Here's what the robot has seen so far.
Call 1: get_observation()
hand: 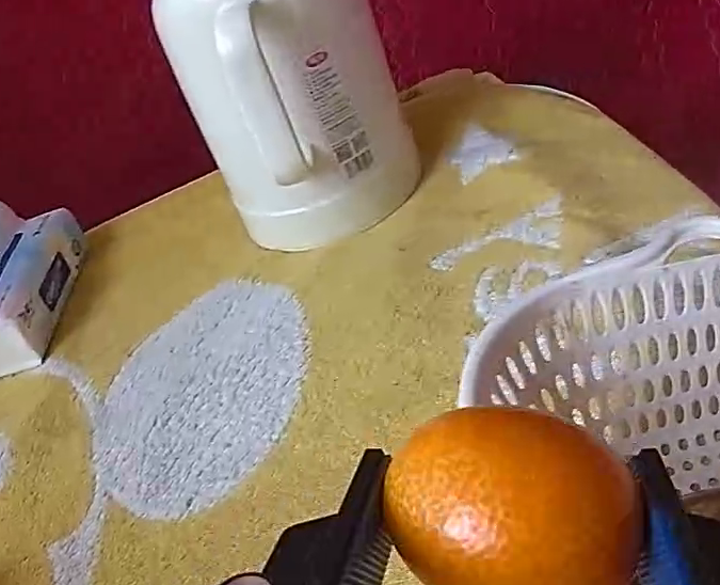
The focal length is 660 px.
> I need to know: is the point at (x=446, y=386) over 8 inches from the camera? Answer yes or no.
Yes
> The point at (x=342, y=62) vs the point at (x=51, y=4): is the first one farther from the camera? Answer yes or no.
No
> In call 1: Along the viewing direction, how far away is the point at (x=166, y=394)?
13.3 inches
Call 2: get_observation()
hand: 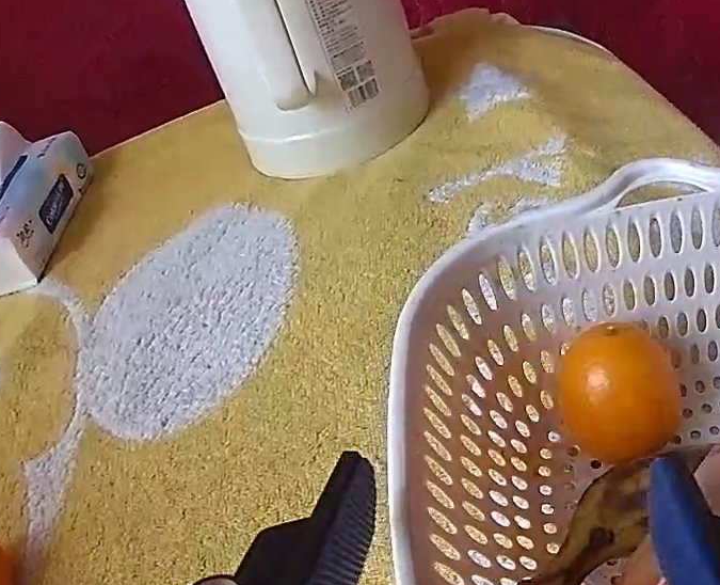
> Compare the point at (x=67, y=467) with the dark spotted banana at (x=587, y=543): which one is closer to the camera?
The dark spotted banana at (x=587, y=543)
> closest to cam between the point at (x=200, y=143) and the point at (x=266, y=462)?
The point at (x=266, y=462)
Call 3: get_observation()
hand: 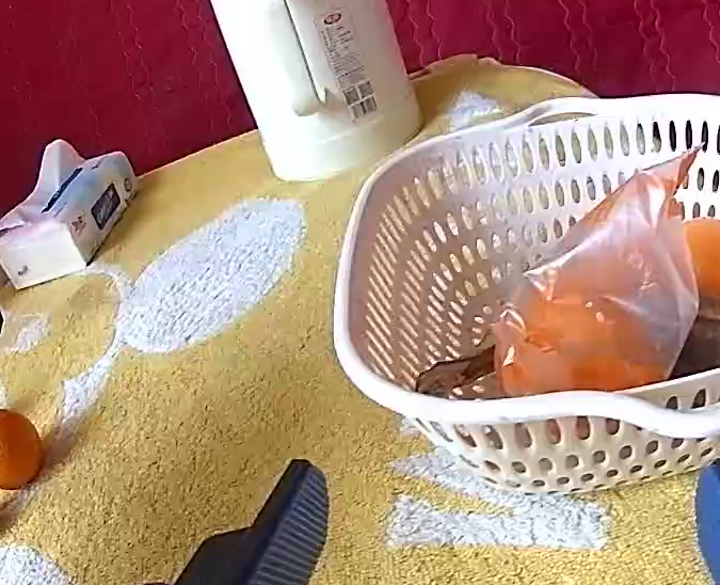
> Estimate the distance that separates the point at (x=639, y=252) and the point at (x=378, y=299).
3.3 inches
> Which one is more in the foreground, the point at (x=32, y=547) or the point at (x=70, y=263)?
The point at (x=32, y=547)
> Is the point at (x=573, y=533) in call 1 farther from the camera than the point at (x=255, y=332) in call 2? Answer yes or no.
No
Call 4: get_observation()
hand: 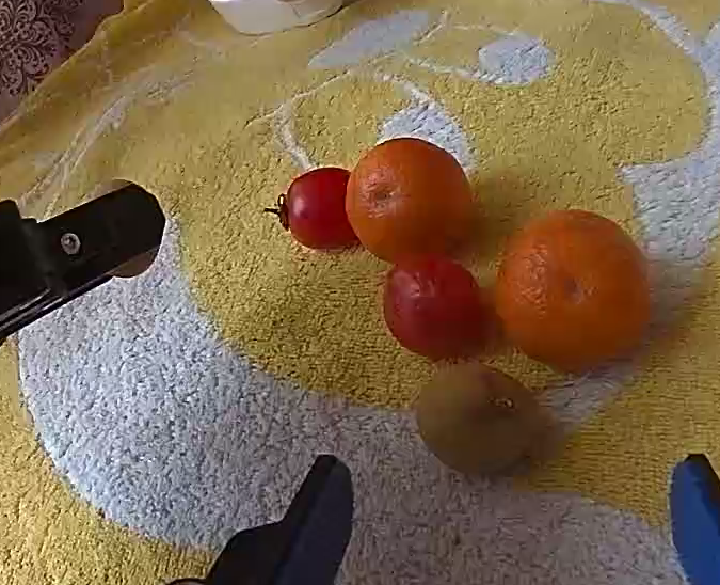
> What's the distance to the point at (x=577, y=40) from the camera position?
10.4 inches
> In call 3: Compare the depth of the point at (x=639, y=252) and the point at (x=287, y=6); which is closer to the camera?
The point at (x=639, y=252)
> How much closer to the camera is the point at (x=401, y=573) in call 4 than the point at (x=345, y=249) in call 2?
6.8 inches
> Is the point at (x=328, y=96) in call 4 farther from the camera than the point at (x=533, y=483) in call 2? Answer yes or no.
Yes
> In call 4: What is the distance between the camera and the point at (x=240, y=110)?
12.5 inches
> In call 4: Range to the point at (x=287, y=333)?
8.5 inches
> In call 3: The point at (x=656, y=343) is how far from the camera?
6.1 inches
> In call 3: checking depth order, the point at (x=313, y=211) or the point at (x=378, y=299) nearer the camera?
The point at (x=378, y=299)
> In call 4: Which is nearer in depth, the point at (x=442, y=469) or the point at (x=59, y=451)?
The point at (x=442, y=469)
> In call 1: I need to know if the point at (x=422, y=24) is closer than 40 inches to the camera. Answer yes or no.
Yes
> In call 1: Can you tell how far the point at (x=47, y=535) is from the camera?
11.7 inches
